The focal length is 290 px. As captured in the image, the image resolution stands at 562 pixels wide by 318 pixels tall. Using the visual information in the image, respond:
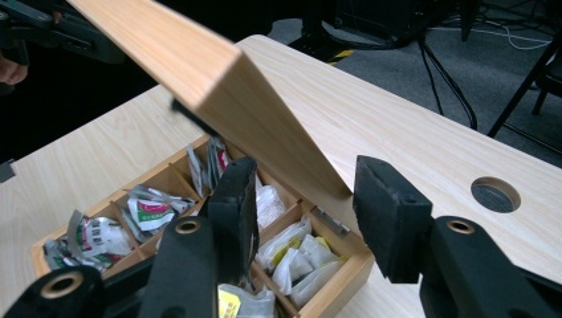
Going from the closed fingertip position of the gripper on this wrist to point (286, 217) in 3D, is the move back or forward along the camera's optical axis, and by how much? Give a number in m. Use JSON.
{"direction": "forward", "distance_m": 0.155}

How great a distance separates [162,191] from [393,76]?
1457 mm

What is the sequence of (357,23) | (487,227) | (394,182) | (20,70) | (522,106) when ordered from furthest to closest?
(357,23) > (522,106) > (487,227) > (20,70) > (394,182)

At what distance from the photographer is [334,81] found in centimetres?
50.7

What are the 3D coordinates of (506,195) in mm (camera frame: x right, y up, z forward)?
(272, -44, 343)

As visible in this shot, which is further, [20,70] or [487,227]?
[487,227]

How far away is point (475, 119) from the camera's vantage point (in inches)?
48.59

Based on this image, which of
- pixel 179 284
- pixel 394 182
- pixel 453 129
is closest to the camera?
pixel 179 284

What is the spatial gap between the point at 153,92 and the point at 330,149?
0.36 meters

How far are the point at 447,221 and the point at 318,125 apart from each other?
0.38 m

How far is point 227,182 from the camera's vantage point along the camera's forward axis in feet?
0.27

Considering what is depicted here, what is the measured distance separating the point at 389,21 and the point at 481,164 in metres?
1.49

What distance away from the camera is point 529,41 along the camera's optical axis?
1552mm

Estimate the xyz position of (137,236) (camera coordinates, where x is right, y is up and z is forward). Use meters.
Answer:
(-0.141, -0.077, 0.281)

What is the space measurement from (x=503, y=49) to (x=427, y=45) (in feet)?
1.25

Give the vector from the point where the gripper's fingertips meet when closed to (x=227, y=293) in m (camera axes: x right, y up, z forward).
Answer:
(-0.052, -0.104, 0.122)

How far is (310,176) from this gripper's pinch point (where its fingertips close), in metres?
0.03

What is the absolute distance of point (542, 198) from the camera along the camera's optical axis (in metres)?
0.32

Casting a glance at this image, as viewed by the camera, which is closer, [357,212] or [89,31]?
[357,212]

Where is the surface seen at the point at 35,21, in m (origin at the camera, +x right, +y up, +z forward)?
(-0.161, 0.090, 0.188)

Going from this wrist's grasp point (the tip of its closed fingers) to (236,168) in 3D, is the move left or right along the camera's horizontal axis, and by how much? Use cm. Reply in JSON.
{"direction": "left", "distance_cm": 2.2}

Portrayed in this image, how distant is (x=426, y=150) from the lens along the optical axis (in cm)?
38.7

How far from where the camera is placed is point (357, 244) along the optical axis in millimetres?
238

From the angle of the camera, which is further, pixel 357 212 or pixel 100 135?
pixel 100 135

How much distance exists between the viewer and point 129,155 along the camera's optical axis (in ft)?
1.46

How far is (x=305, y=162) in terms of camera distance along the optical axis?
77mm

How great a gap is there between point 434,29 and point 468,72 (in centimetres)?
45.1
